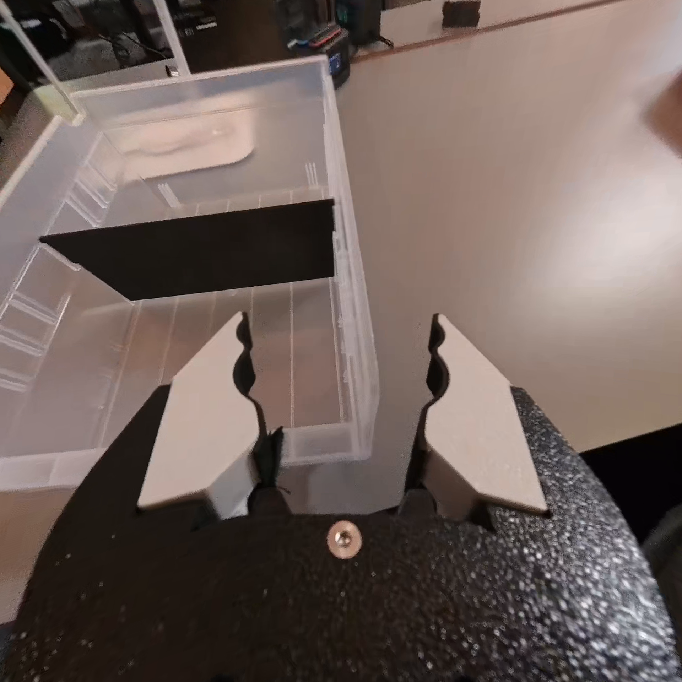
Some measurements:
Query: Which object has the greater depth, the spot at pixel (x=126, y=414) or the spot at pixel (x=443, y=390)? Reply in plain English.
Result: Of the spot at pixel (x=126, y=414) and the spot at pixel (x=443, y=390), the camera is farther from the spot at pixel (x=126, y=414).
Query: Please report how much more distance separates the camera from the spot at pixel (x=396, y=261) than from the spot at pixel (x=74, y=481). (in cm) Reply in plain English.
Result: The spot at pixel (x=396, y=261) is more remote from the camera than the spot at pixel (x=74, y=481) by 11 centimetres.
Query: Estimate the camera's range to the spot at pixel (x=25, y=76). (in cm) Reply in plain English.
Result: Looking through the camera, the spot at pixel (x=25, y=76) is about 148 centimetres away.
Query: I need to know which of the spot at pixel (x=597, y=47) and the spot at pixel (x=358, y=423) is farther from the camera. Reply in plain English.
Result: When the spot at pixel (x=597, y=47) and the spot at pixel (x=358, y=423) are compared by camera distance, the farther is the spot at pixel (x=597, y=47).
Query: Please estimate how far the spot at pixel (x=396, y=261) lies from the spot at pixel (x=358, y=423). (in cm) Reply in plain English.
Result: The estimated distance from the spot at pixel (x=358, y=423) to the spot at pixel (x=396, y=261) is 15 centimetres.
